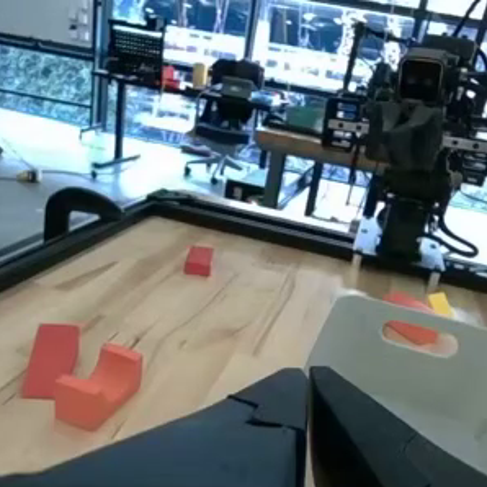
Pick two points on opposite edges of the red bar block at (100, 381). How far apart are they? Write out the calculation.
Real size ≈ 6.7 cm
Edges: (60, 419), (133, 351)
Apparent size = √((133 - 60)² + (419 - 351)²) = 100 px
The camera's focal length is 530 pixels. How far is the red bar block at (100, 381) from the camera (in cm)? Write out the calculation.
Depth = focal length × real size / apparent size = 530 × 6.7 / 100 = 35.5 cm
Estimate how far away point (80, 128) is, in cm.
490.1
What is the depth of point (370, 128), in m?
0.57
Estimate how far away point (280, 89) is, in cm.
418.2
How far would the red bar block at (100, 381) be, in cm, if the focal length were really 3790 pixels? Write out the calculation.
Depth = focal length × real size / apparent size = 3790 × 6.7 / 100 = 253.9 cm
